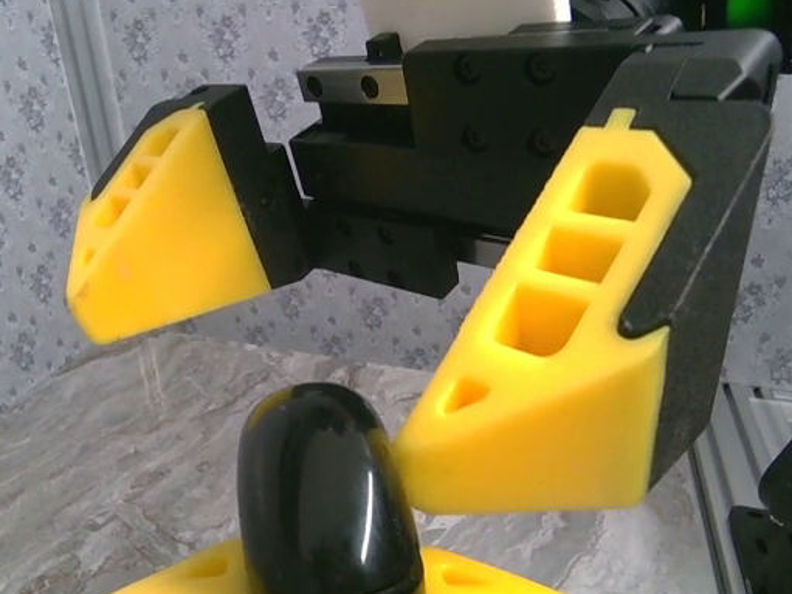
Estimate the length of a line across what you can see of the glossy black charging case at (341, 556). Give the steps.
True size: about 1.9 cm
Edge pixels: (246, 565), (419, 549)
Apparent size = sqrt((419 - 246)^2 + (565 - 549)^2) = 174 px
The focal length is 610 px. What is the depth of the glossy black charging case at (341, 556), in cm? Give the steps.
Depth = focal length * true size / apparent size = 610 * 1.9 / 174 = 6.7 cm
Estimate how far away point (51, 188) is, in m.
0.745
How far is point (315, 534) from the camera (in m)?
0.063
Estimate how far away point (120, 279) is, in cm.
15.0
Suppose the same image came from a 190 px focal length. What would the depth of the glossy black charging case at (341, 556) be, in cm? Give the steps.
Depth = focal length * true size / apparent size = 190 * 1.9 / 174 = 2.1 cm
